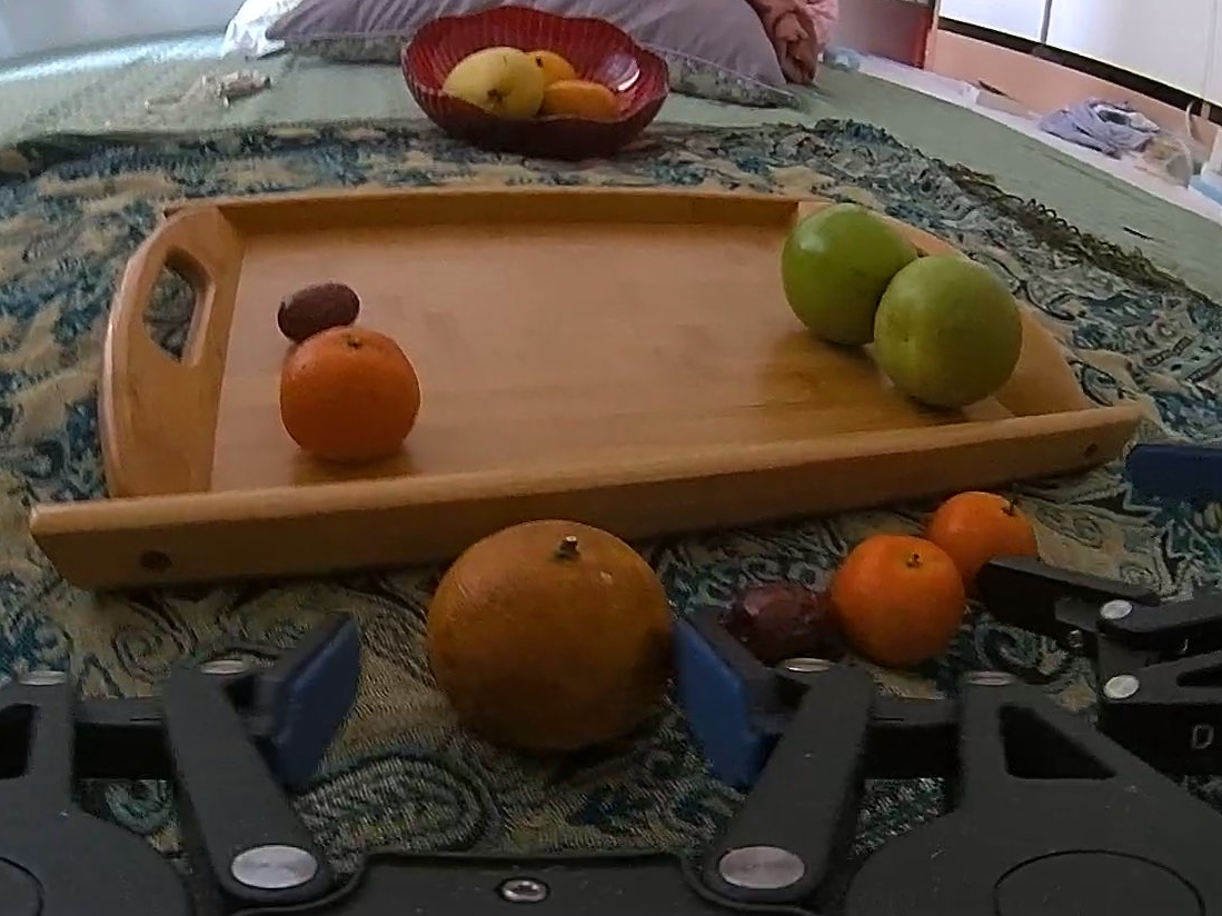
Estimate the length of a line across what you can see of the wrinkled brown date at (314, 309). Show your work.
True span ≈ 3.1 cm
Edge pixels: (278, 323), (357, 295)
Span in the image = √((357 - 278)² + (323 - 295)²) = 84 px
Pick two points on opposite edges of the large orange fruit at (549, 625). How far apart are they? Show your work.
True span ≈ 4.8 cm
Edge pixels: (549, 520), (549, 750)
Span in the image = 750 - 520 = 230 px
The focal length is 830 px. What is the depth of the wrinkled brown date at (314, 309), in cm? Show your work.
Distance from the camera = focal length × true span / span in the image = 830 × 3.1 / 84 = 30.6 cm
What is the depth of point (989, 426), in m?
0.25
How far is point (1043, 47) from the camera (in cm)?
127.9
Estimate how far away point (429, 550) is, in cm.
21.2
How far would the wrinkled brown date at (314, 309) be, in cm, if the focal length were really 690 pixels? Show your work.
Distance from the camera = focal length × true span / span in the image = 690 × 3.1 / 84 = 25.5 cm
